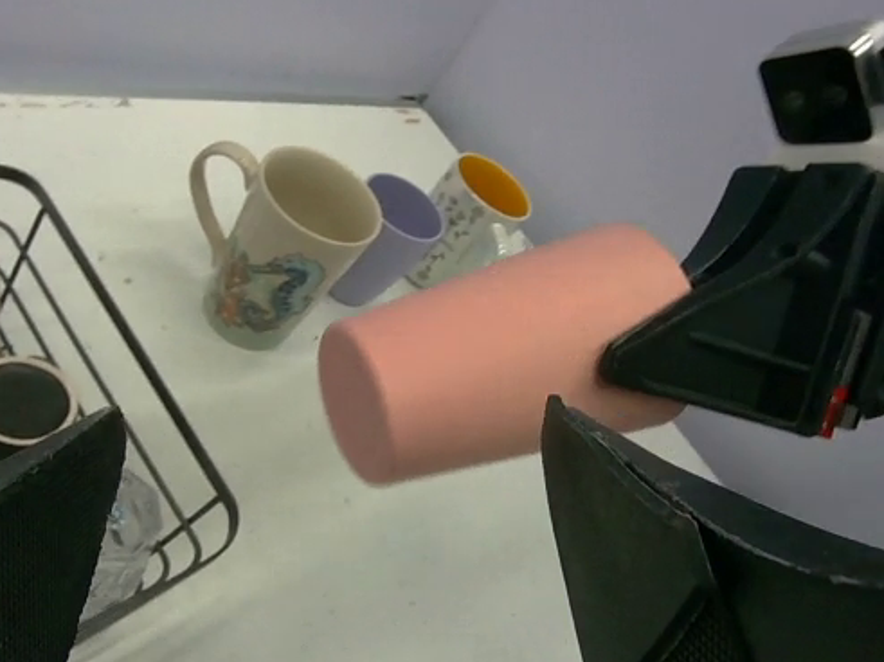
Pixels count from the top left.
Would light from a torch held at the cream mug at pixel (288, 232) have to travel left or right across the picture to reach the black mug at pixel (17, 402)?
Left.
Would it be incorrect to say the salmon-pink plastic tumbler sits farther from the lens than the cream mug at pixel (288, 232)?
Yes.
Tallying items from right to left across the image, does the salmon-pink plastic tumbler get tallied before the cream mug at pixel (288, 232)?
Yes.
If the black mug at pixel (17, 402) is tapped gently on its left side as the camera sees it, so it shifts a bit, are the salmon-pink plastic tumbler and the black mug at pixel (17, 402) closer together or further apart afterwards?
Closer together.
